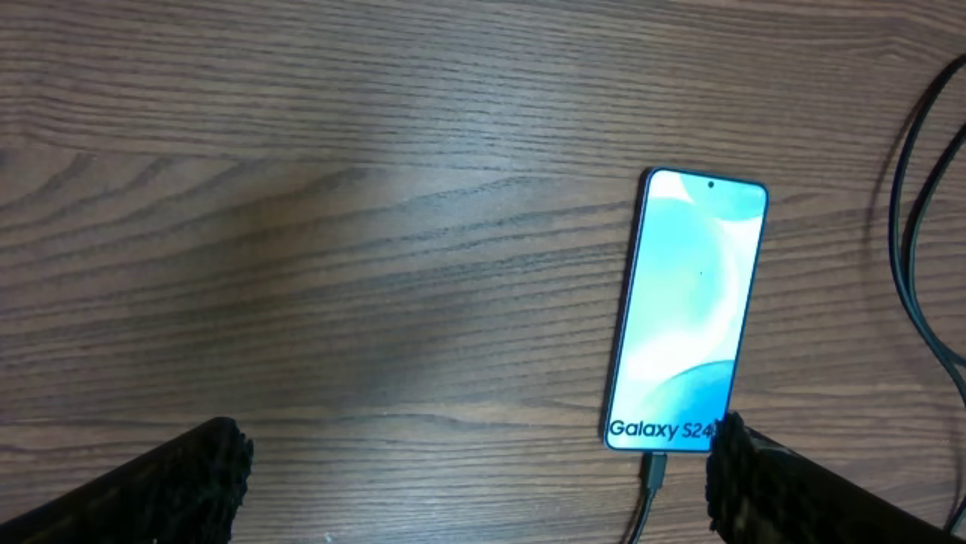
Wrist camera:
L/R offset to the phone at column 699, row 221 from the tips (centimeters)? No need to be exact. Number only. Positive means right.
12
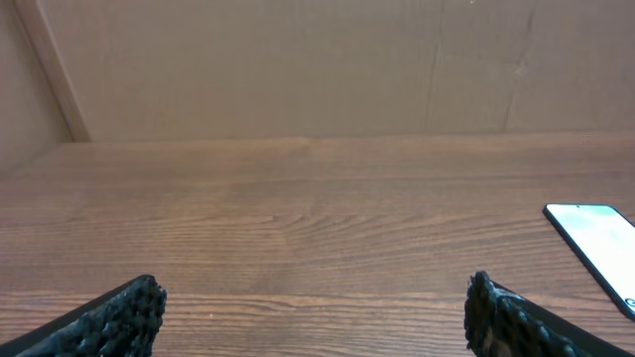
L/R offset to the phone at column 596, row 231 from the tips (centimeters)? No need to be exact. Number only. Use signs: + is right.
30
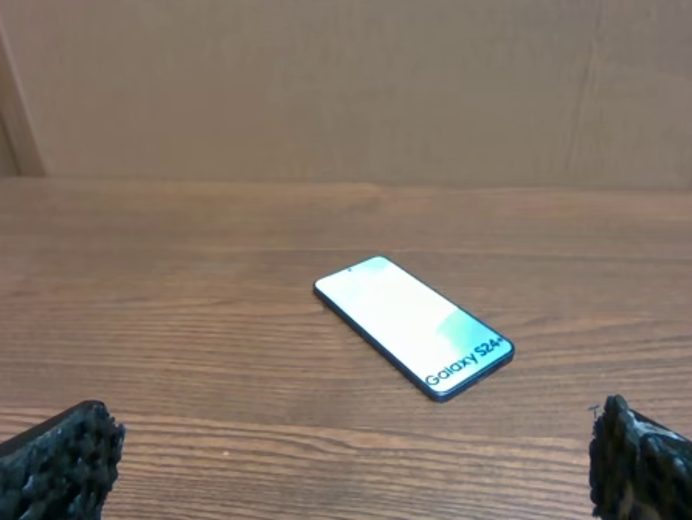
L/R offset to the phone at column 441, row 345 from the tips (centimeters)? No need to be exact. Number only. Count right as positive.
6
